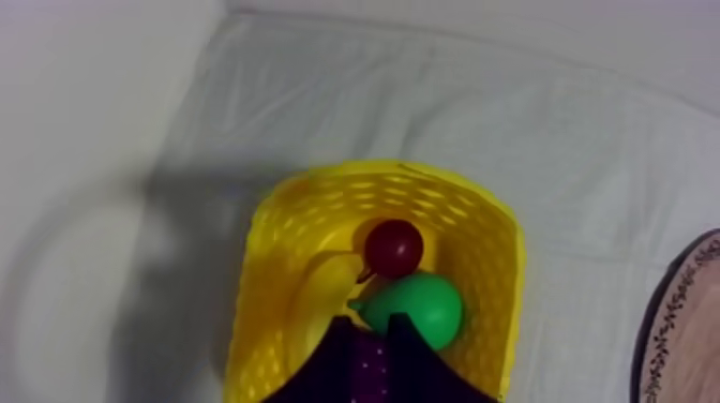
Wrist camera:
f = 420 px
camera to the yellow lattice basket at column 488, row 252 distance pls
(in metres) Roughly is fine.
0.31 metres
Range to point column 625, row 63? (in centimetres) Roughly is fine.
41 centimetres
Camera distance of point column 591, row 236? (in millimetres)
387 millimetres
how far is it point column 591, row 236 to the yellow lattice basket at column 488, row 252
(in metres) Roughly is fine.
0.17 metres
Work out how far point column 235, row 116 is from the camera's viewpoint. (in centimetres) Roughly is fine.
45 centimetres
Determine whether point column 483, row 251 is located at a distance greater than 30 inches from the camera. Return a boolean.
false
